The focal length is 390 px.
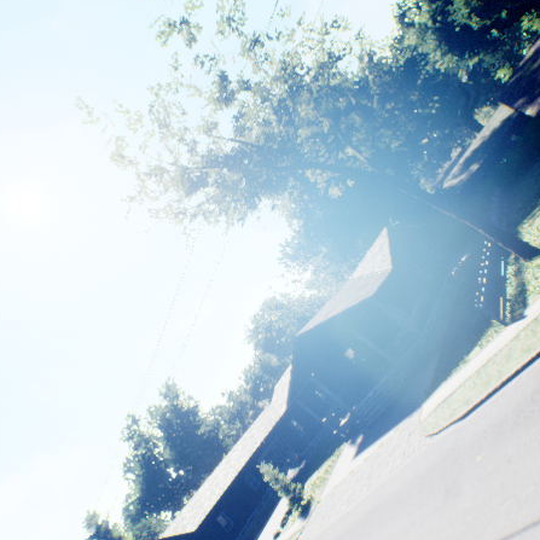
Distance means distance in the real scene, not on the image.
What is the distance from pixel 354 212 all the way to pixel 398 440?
104 feet

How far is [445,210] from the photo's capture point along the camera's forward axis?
18672 millimetres

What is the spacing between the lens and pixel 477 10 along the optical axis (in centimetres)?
4583

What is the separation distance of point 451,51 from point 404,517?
192 ft

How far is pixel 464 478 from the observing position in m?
10.2

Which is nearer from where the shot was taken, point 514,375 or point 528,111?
point 514,375

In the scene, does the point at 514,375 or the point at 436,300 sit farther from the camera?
the point at 436,300

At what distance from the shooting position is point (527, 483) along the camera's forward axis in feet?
26.3

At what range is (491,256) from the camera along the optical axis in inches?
817

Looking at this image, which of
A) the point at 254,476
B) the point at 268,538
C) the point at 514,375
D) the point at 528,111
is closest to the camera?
the point at 514,375

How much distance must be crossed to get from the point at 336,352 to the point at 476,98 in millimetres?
74066

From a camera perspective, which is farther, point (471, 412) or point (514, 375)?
point (471, 412)

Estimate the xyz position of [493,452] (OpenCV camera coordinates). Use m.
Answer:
(5.49, 4.47, 9.88)

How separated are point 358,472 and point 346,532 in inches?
164

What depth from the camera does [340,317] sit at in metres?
23.7

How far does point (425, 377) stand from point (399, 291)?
7.72m

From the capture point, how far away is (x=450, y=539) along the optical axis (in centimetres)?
903

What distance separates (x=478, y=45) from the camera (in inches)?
1980

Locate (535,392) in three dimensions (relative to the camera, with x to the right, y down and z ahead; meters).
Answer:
(6.62, 3.03, 10.04)

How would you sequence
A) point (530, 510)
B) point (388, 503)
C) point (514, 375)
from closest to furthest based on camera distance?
point (530, 510)
point (514, 375)
point (388, 503)

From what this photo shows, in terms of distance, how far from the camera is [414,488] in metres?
12.4

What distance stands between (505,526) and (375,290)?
14830 mm

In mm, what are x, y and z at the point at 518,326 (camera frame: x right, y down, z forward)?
(8389, 1898, 13507)
